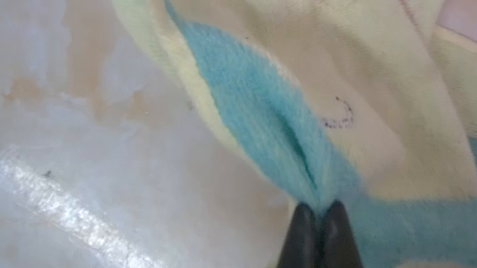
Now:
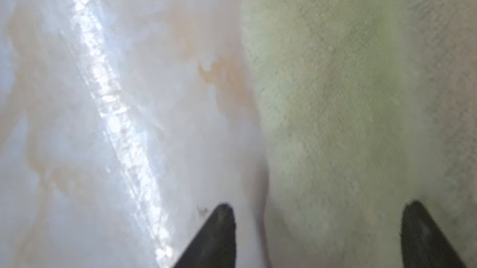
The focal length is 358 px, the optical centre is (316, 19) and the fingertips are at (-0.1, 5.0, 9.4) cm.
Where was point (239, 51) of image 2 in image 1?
[25, 66]
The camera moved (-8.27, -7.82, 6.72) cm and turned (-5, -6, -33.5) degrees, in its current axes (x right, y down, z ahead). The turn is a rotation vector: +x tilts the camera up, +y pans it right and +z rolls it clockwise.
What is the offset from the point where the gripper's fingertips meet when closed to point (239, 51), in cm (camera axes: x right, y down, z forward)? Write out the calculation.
Same point in image 1: (25, 66)
Lens distortion: small
With the camera's turn undone = (25, 66) rotated by (5, 6, 33.5) degrees = (107, -113)
Disparity in y = -113 − 51 = -164 px
Pixels from centre = -113 − 19 = -132 px
Depth = (focal length × move down − pixels from centre × move ahead) / disparity = (358 × (-7.82) − (-132) × 6.72) / (-164) = (-2799.56 − (-887.04)) / (-164) = -1912.52 / (-164) = 11.7 cm
Right of the camera = (x − centre x) × depth / focal length = (239 − 316) × 11.7 / 358 = -2.5 cm
Down from the camera = (y − centre y) × depth / focal length = (51 − 19) × 11.7 / 358 = 1.0 cm
Offset = (right, down, depth) − fingertips = (-2.5, 1.0, 11.7) − (-0.1, 5.0, 9.4) = (-2.4, -4.0, 2.3) cm
Between the fingers? no
